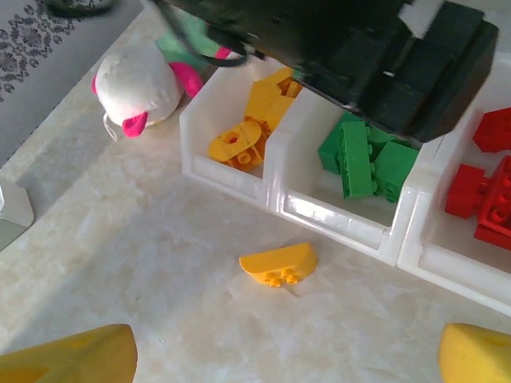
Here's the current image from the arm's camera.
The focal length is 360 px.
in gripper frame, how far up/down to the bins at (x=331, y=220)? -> down by 67 mm
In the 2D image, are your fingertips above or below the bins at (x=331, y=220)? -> below
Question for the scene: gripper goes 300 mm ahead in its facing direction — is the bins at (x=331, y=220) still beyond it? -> no
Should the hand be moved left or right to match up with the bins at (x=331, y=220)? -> right
